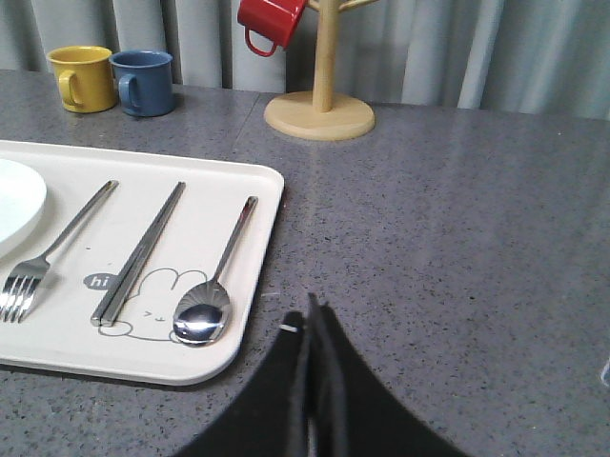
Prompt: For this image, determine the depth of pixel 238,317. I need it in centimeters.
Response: About 32.7 cm

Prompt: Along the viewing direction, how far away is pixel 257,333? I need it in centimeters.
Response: About 31.9 cm

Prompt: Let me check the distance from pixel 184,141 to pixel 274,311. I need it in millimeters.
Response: About 296 mm

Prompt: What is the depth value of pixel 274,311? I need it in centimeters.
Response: About 33.6 cm

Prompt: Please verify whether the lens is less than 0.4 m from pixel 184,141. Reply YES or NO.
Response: NO

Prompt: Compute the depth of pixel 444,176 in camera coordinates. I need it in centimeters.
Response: About 51.9 cm

